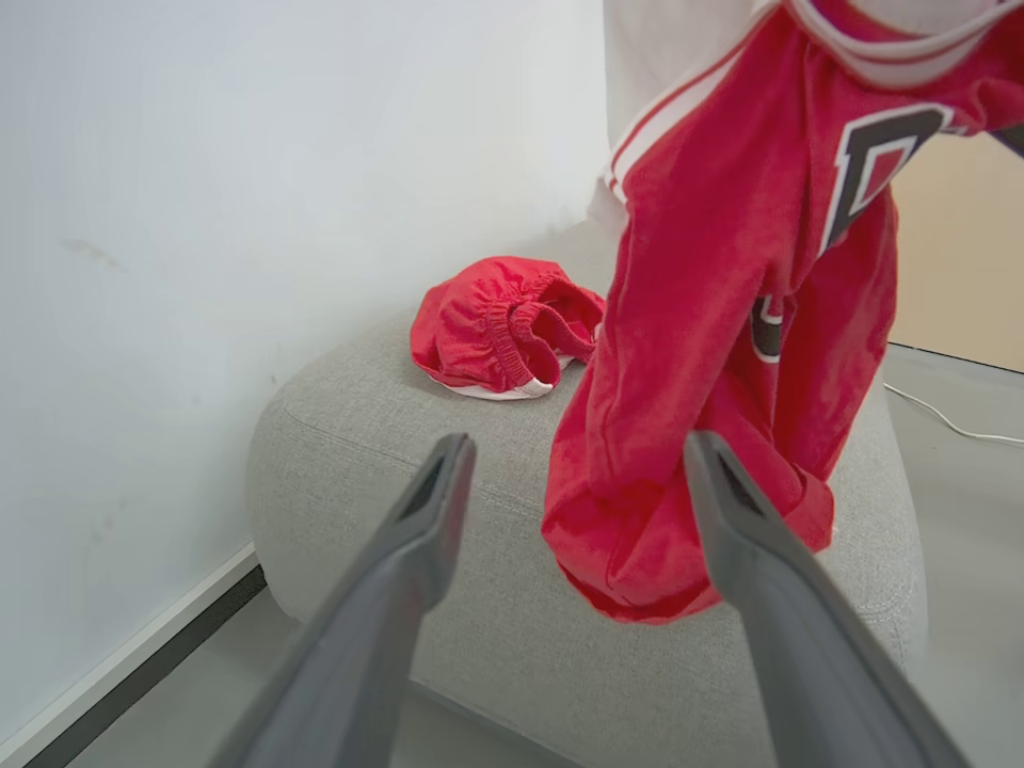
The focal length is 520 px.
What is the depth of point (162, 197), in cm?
41.8
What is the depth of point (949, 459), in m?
1.003
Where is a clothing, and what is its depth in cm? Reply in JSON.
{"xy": [507, 321], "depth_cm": 38.9}
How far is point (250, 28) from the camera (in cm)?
44.0
